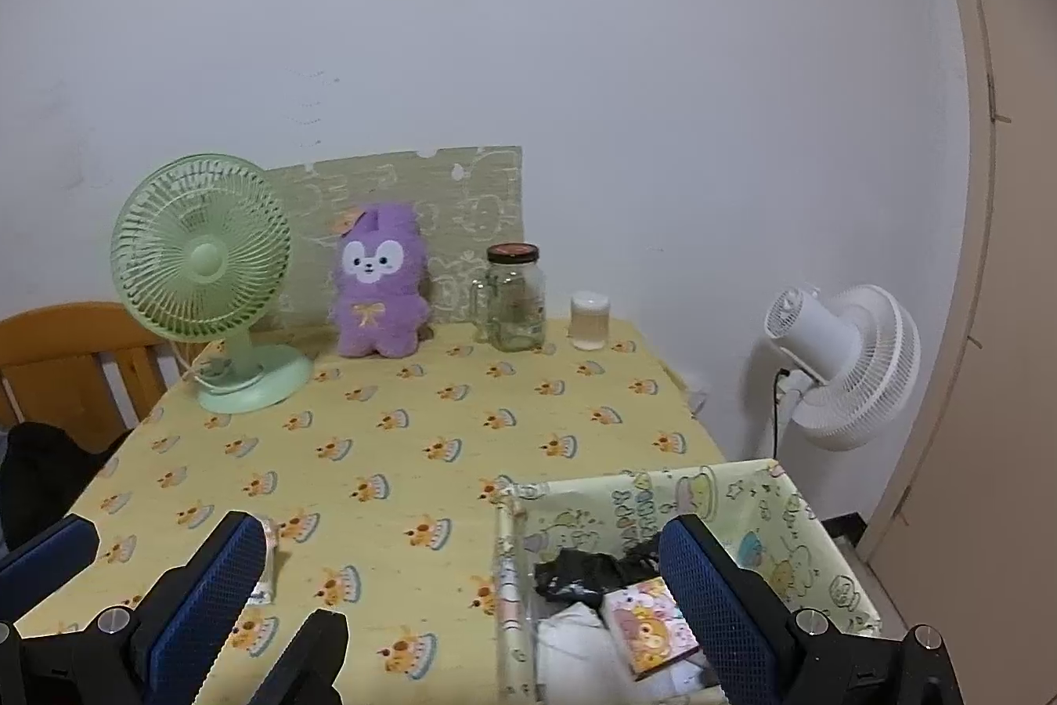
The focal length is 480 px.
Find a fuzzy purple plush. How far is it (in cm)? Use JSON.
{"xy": [381, 295], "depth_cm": 64.4}
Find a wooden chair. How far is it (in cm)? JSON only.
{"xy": [51, 362], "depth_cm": 77.4}
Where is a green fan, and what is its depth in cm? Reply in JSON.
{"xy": [207, 268], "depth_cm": 44.4}
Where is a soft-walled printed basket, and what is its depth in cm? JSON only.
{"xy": [654, 503], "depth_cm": 28.3}
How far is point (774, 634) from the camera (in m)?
0.061
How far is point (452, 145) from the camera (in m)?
0.644
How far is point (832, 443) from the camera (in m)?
0.590
